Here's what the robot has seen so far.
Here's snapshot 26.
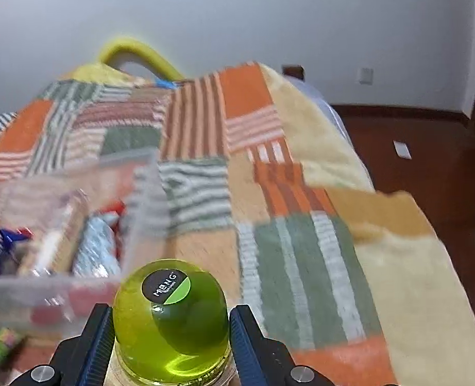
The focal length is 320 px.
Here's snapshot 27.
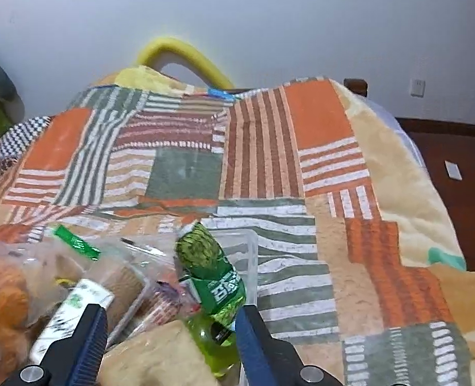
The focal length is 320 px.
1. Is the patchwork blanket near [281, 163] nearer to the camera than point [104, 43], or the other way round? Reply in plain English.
The patchwork blanket near [281, 163] sits closer.
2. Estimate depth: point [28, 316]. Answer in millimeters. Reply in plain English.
142 mm from the camera.
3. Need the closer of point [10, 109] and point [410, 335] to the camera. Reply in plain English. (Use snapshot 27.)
The closer one is point [410, 335].
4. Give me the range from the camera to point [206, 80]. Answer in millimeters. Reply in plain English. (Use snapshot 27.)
Roughly 1450 mm.
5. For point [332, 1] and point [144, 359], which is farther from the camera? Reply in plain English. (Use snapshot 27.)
Point [332, 1].
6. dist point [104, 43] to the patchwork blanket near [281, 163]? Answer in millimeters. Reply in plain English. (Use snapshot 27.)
Best guess: 1255 mm.
